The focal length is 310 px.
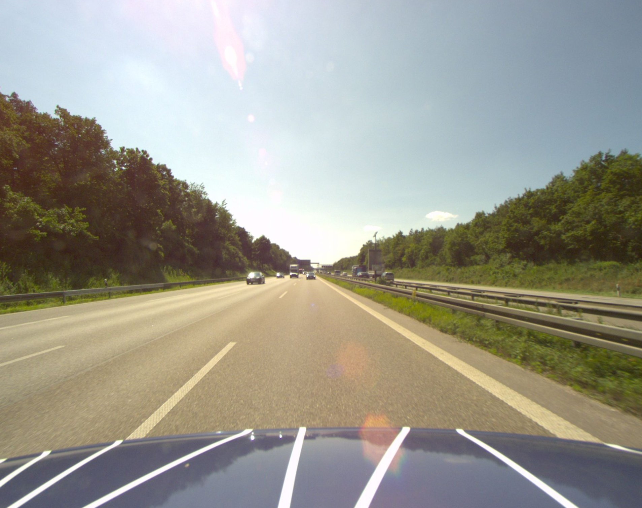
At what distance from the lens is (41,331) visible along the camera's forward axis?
28.9 feet

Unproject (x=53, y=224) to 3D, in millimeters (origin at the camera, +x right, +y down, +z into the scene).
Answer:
(-19979, -2157, 21754)

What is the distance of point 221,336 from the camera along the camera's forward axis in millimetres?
7893

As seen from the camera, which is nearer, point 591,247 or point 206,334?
point 206,334

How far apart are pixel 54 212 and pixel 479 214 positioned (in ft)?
237

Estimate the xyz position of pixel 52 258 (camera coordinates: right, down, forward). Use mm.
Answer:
(-21480, 373, 23102)

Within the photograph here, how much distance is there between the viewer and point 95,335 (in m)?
8.05

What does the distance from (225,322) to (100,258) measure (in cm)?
2552

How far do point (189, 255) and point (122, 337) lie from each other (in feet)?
153

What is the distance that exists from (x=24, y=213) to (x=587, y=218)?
175 ft

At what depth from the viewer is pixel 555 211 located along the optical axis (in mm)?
40854

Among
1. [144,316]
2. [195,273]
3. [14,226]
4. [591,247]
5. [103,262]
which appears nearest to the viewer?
[144,316]

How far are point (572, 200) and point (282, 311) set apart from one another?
151 ft

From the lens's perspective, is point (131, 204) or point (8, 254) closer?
point (8, 254)

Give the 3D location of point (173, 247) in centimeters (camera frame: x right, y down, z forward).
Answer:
(-2553, -94, 5110)

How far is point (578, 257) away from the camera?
37.7 m

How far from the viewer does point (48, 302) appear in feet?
59.1

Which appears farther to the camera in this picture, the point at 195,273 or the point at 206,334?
the point at 195,273

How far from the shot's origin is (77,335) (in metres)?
8.15

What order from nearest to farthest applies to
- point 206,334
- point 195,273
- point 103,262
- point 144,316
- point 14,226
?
1. point 206,334
2. point 144,316
3. point 14,226
4. point 103,262
5. point 195,273

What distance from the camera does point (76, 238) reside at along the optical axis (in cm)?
2387

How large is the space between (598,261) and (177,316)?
42.8 metres

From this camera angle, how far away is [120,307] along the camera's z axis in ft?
50.3
